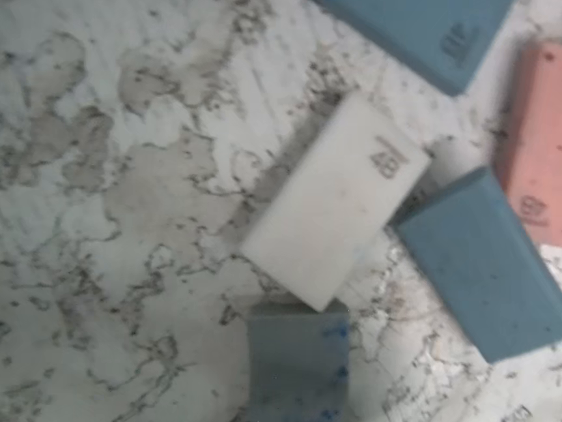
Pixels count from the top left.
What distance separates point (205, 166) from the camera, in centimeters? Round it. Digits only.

11

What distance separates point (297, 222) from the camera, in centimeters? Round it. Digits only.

10

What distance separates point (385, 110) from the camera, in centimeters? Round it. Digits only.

11

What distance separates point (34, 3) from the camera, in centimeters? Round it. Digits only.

10

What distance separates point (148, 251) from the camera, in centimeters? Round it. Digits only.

11

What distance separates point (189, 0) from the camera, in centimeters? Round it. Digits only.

10

